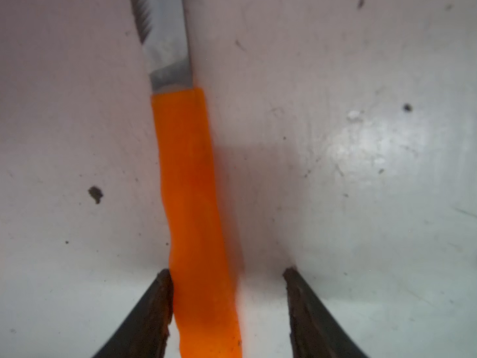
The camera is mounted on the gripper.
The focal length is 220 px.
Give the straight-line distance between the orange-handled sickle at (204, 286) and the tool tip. 0.015 m
